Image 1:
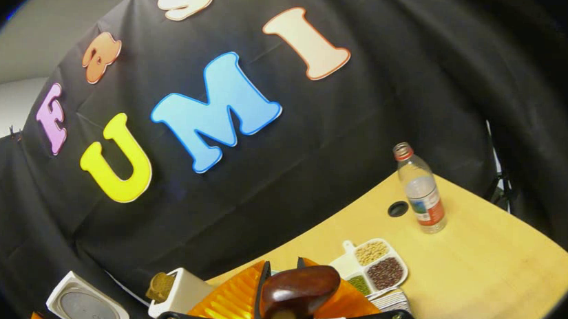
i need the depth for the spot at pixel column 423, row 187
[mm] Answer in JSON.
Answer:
{"answer_mm": 332}
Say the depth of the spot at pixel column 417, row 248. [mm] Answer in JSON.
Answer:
{"answer_mm": 356}
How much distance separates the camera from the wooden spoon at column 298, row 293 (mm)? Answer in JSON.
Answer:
{"answer_mm": 64}
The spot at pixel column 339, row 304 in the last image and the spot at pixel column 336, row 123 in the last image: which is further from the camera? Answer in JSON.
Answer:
{"answer": "spot at pixel column 336, row 123 in the last image"}
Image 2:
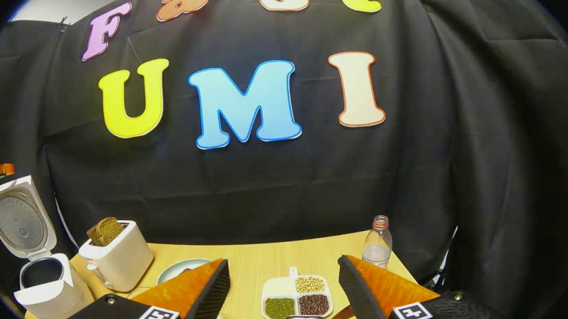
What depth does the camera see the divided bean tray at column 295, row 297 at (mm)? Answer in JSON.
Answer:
{"answer_mm": 387}
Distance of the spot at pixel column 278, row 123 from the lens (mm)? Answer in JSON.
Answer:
{"answer_mm": 685}
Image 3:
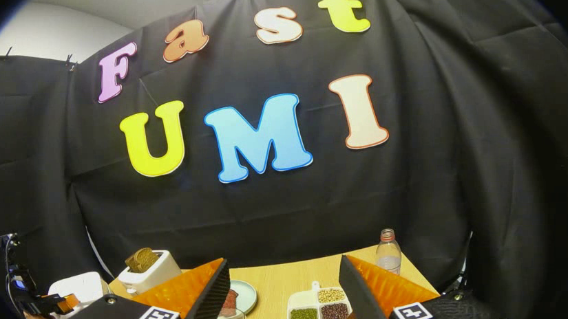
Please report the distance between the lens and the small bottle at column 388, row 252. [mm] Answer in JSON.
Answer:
{"answer_mm": 410}
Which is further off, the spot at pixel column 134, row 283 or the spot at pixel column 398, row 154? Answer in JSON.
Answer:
{"answer": "spot at pixel column 398, row 154"}
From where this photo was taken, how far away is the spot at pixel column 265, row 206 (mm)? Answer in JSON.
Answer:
{"answer_mm": 766}
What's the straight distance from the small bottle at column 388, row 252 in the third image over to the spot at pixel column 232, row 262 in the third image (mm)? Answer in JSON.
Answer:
{"answer_mm": 620}
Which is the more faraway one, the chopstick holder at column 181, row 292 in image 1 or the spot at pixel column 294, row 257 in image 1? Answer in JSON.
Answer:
{"answer": "spot at pixel column 294, row 257 in image 1"}
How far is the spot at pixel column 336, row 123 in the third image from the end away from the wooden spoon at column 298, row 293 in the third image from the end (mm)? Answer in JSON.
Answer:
{"answer_mm": 637}
